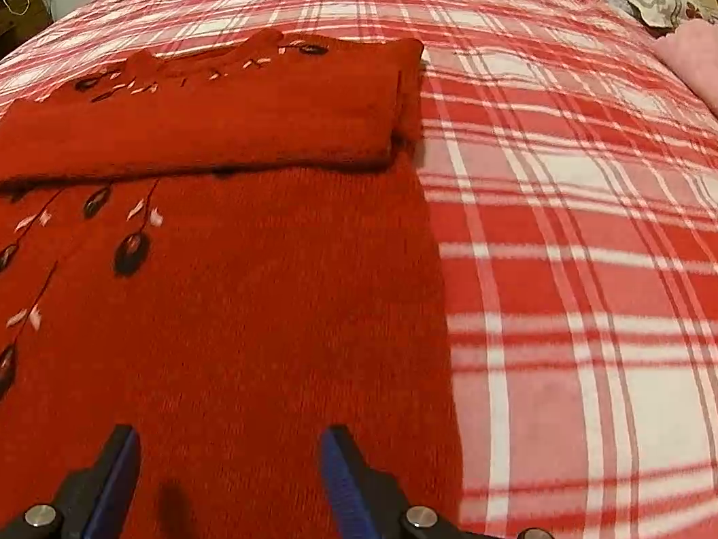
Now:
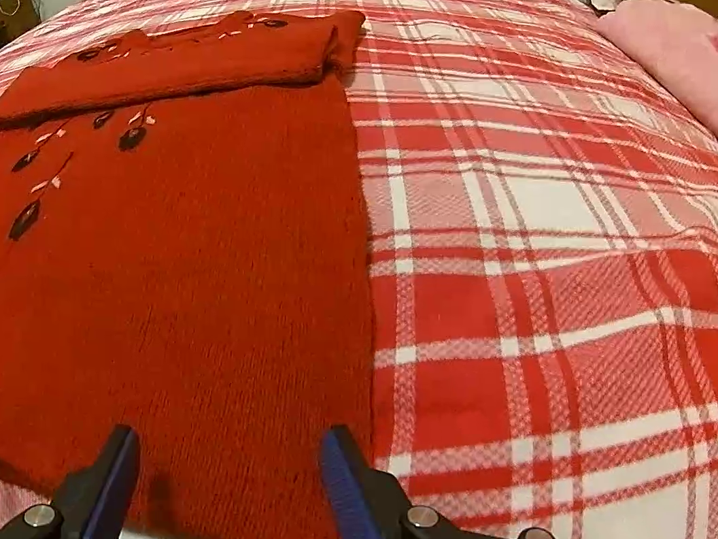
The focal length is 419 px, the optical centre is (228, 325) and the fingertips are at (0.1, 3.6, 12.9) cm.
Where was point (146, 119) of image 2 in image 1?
[151, 215]
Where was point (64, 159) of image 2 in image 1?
[47, 273]
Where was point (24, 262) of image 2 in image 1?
[1, 445]
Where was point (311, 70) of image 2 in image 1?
[376, 152]
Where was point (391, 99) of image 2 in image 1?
[479, 195]
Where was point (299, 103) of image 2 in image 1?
[359, 203]
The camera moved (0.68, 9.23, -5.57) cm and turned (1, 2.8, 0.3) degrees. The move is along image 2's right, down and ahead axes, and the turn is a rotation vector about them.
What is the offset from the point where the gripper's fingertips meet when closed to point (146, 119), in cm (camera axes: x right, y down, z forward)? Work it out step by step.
In image 1: (151, 215)
Lens distortion: too large to triangulate
Estimated depth ~ 26.9 cm
Right of the camera ~ -5.8 cm
Down from the camera ~ -14.7 cm
Offset = (right, down, depth) - fingertips = (-5.8, -14.7, 26.9) - (0.1, 3.6, 12.9) = (-5.9, -18.3, 14.0) cm
Between the fingers? no
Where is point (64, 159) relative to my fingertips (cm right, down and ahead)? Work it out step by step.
In image 1: (47, 273)
Lens distortion: too large to triangulate
Estimated depth ~ 26.3 cm
Right of the camera ~ -11.5 cm
Down from the camera ~ -11.7 cm
Offset = (right, down, depth) - fingertips = (-11.5, -11.7, 26.3) - (0.1, 3.6, 12.9) = (-11.6, -15.3, 13.4) cm
Between the fingers? no
